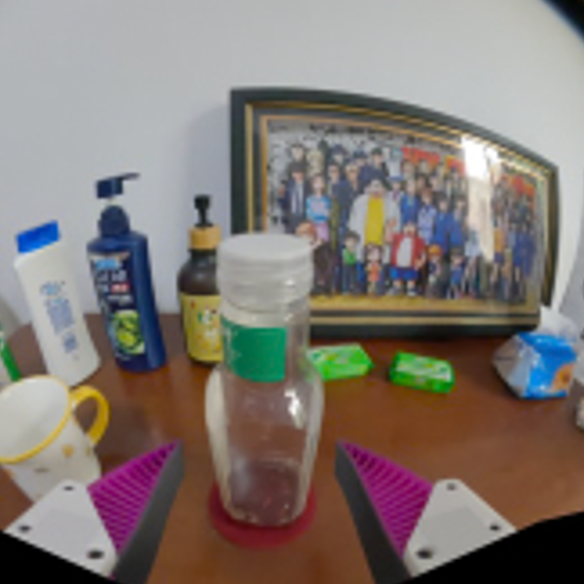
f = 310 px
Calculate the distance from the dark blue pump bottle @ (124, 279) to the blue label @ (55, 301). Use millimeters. 88 mm.
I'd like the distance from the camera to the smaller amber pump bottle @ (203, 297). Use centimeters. 33.3 cm.
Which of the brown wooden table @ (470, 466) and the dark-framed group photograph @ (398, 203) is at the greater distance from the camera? The dark-framed group photograph.
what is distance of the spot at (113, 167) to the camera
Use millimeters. 407 mm.
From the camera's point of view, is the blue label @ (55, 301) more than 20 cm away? Yep.
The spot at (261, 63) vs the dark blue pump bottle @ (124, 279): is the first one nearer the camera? Nope.
